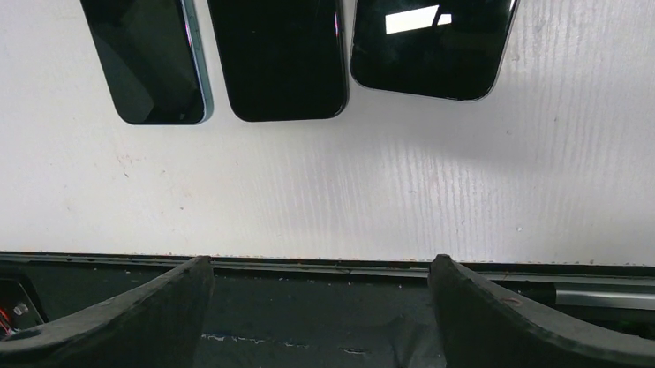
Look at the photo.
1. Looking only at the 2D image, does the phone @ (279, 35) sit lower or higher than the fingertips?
higher
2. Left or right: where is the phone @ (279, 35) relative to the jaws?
left
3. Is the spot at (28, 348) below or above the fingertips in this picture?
below
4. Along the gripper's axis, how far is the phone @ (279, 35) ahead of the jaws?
117 mm
